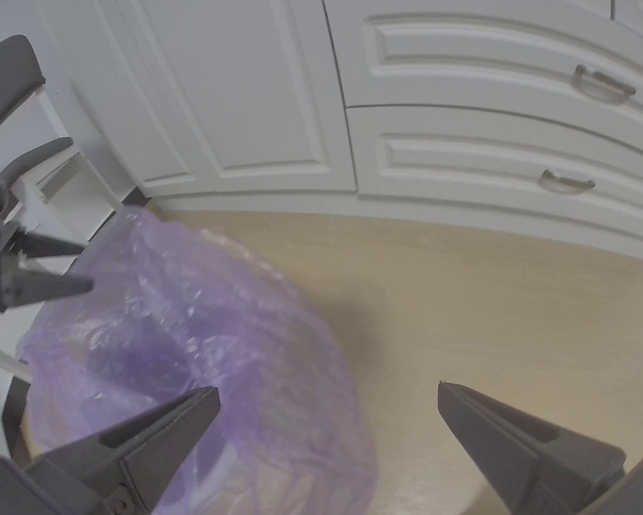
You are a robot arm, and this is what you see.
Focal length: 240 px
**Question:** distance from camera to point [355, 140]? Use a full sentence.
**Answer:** In camera coordinates, point [355, 140] has a depth of 40.1 cm.

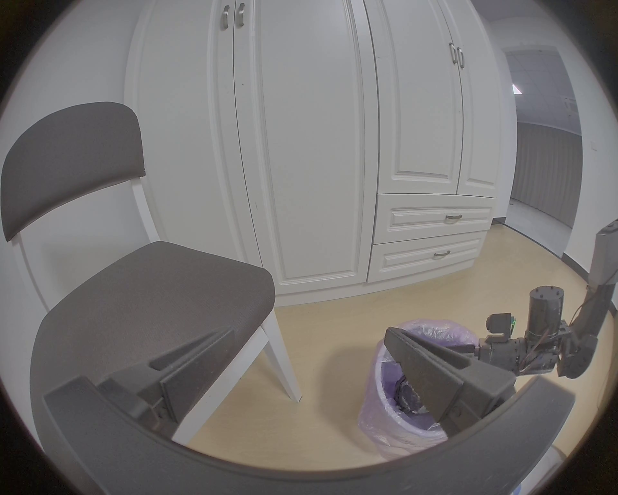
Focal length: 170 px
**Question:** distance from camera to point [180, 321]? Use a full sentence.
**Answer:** In camera coordinates, point [180, 321] has a depth of 11.7 cm.

